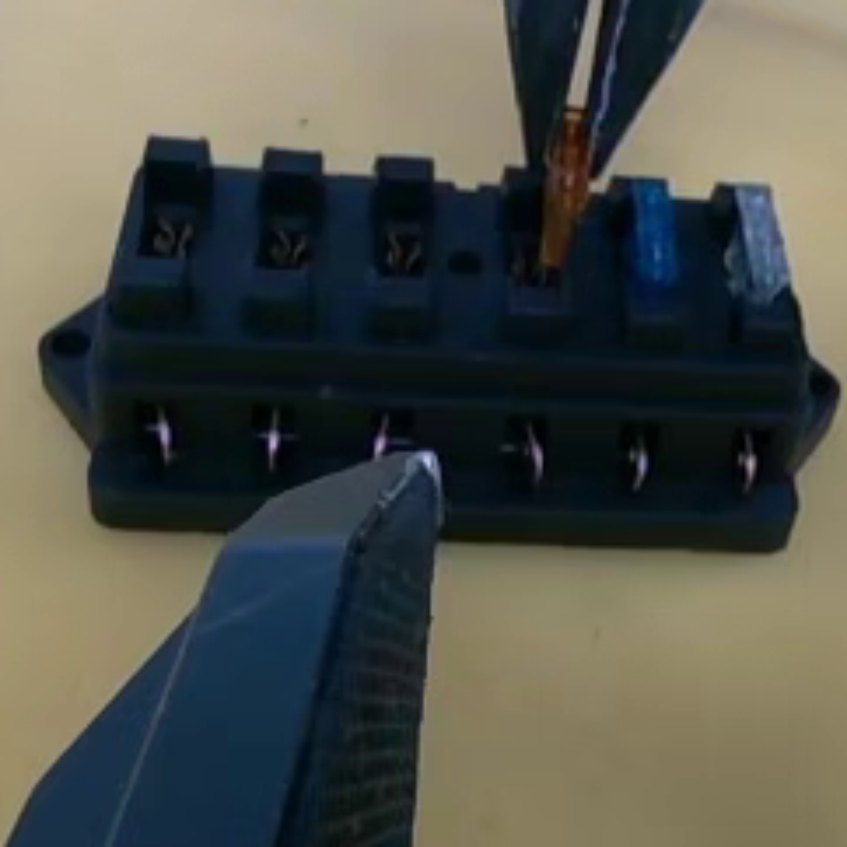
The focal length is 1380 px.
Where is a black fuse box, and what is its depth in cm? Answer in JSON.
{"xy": [295, 323], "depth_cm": 17.5}
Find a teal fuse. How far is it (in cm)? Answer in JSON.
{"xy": [652, 201], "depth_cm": 18.7}
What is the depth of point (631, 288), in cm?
18.1
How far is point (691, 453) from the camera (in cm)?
18.4
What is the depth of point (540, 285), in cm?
18.5
